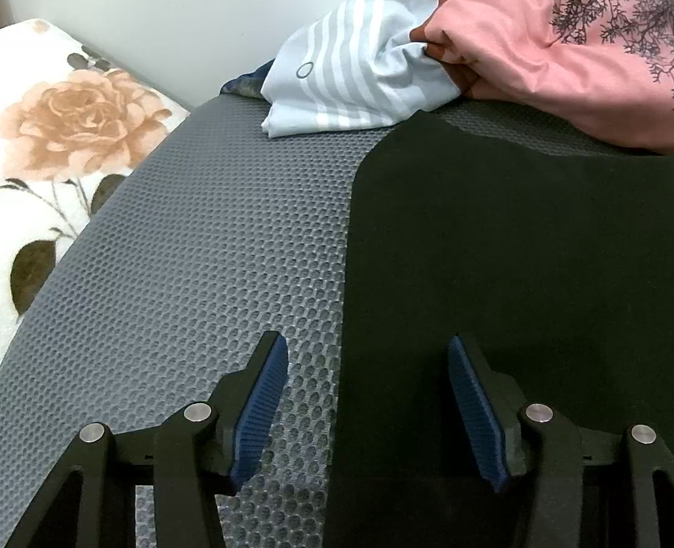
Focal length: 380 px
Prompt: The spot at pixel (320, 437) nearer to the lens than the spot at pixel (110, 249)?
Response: yes

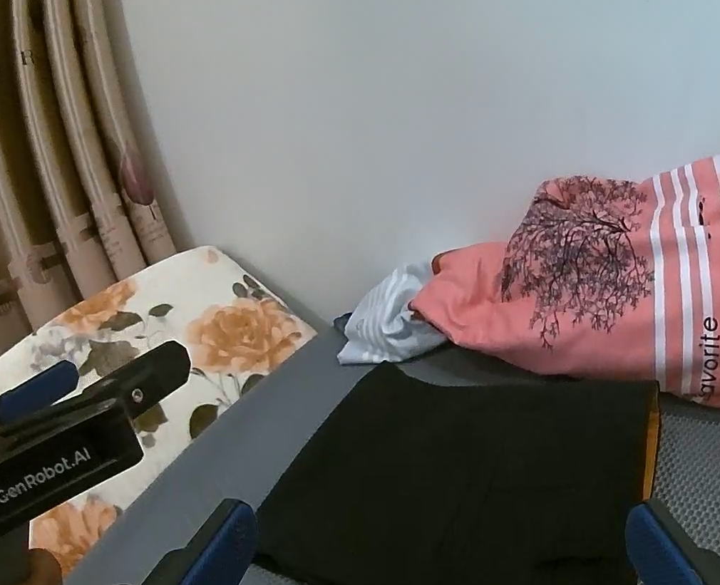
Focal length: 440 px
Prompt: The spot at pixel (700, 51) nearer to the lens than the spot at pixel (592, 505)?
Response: no

